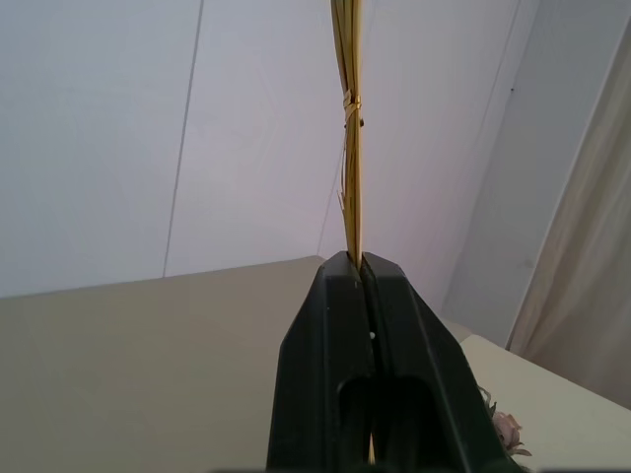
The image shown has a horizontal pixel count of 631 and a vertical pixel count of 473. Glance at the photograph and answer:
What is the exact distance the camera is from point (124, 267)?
1.983ft

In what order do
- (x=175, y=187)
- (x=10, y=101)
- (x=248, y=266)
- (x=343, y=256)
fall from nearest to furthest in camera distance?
(x=343, y=256), (x=10, y=101), (x=175, y=187), (x=248, y=266)

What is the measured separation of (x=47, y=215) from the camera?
19.55 inches

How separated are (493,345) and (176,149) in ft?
2.18

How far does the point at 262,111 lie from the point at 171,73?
18.3cm

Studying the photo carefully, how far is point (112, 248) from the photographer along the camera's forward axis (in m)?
0.58

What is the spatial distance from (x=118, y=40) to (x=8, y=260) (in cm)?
31.3

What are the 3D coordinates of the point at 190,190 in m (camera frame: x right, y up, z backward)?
(-0.209, 0.081, -0.646)

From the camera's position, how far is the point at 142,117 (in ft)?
1.79

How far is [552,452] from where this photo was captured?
1.469 ft

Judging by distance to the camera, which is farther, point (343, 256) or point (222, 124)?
point (222, 124)

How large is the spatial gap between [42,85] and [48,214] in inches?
6.26

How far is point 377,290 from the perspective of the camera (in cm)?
7.4

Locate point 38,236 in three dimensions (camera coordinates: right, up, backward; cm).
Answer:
(-36.0, 0.4, -49.7)

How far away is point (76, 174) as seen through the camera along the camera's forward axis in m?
0.51

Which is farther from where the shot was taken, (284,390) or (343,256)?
(343,256)

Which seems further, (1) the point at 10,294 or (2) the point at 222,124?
(2) the point at 222,124

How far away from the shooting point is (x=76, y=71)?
0.47 meters

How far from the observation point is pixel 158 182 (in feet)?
1.96

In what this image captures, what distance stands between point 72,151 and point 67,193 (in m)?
0.06

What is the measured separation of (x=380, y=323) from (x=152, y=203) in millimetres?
601

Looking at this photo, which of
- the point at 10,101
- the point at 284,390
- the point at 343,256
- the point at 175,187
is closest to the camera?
the point at 284,390

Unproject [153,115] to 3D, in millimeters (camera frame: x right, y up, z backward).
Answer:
(-236, 179, -556)
